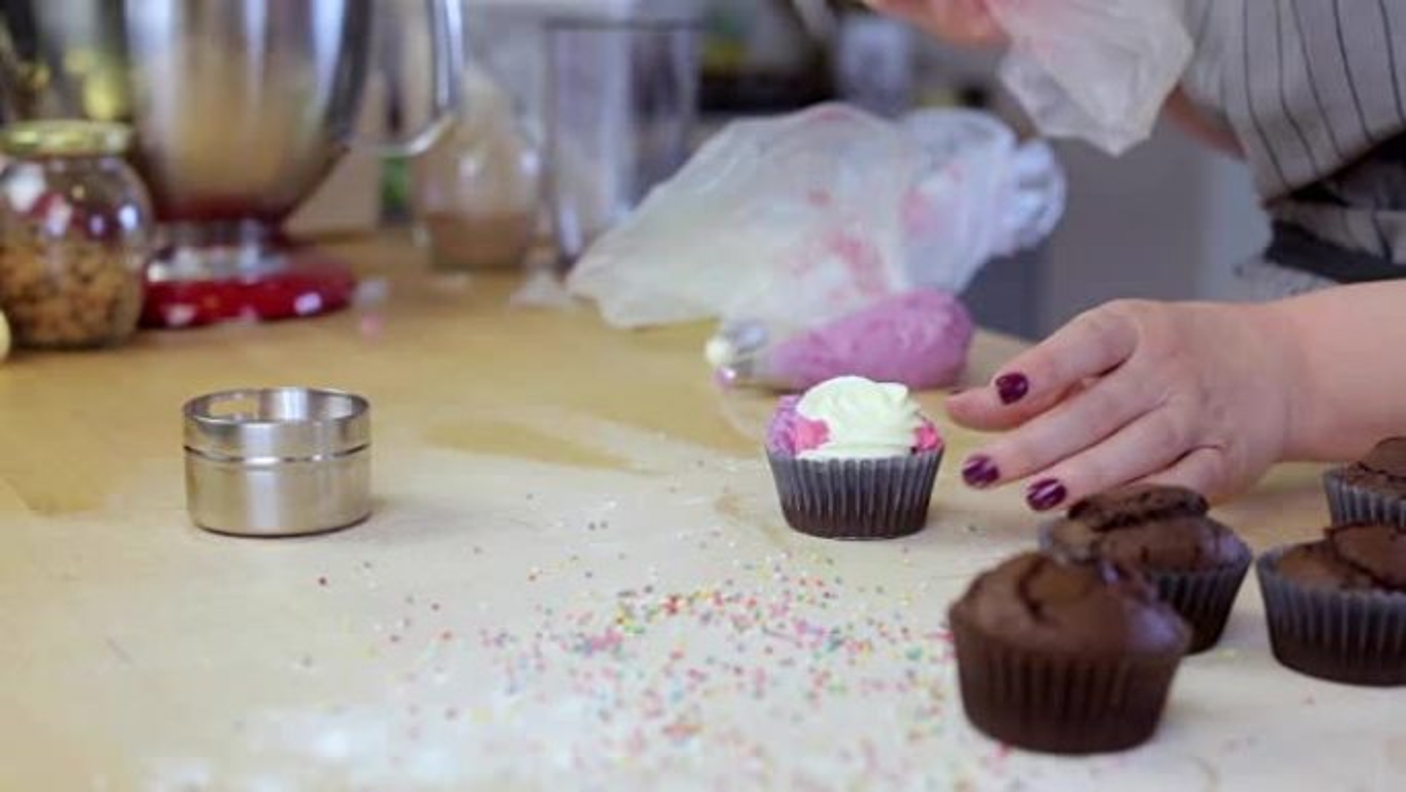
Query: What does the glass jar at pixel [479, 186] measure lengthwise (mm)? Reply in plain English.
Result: The actual length of the glass jar at pixel [479, 186] is close to 117 millimeters.
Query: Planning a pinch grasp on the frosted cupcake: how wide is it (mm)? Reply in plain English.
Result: A grasp on the frosted cupcake requires a jaw opening of about 67 millimeters.
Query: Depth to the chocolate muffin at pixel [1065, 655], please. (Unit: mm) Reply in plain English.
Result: The chocolate muffin at pixel [1065, 655] is at a depth of 944 millimeters.
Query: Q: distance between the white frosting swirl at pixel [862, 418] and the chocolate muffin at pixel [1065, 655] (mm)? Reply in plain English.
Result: Straight-line distance, the white frosting swirl at pixel [862, 418] to the chocolate muffin at pixel [1065, 655]: 242 millimeters.
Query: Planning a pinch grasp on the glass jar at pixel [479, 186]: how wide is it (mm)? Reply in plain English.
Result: A gripper closing on the glass jar at pixel [479, 186] needs an opening of about 77 millimeters.
